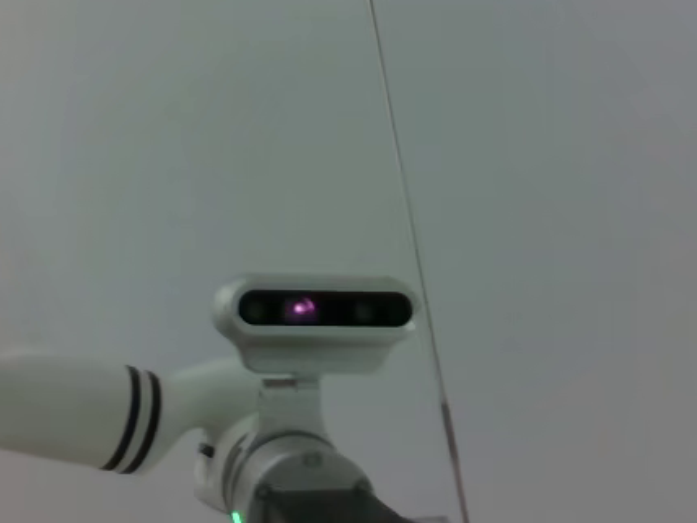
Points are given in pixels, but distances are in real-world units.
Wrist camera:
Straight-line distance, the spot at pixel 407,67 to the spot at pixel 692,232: 0.258m.
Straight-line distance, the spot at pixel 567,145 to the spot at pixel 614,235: 0.080m.
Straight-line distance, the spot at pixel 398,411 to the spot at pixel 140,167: 0.278m.
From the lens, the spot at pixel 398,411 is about 0.780m away.
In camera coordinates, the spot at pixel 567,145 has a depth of 0.785m.
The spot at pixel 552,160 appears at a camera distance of 0.784m.
